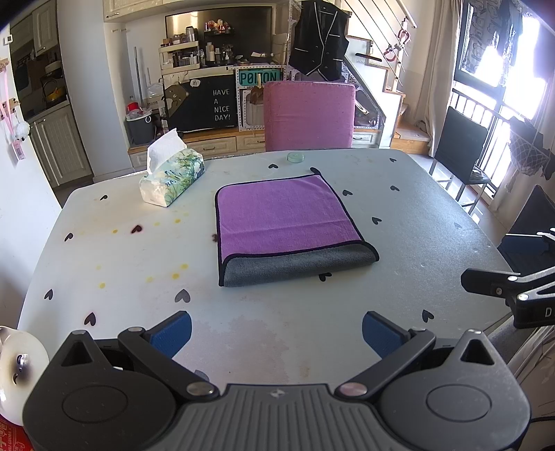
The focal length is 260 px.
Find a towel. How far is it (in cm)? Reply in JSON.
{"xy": [284, 218], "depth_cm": 55.9}
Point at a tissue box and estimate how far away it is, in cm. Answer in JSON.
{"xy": [171, 176], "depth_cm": 56.5}
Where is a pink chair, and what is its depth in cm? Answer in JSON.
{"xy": [309, 114], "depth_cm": 182.1}
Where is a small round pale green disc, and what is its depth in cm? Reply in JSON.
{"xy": [295, 156], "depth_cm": 73.8}
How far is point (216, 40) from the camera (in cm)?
156.5
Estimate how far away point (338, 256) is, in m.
0.47
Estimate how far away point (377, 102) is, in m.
2.04
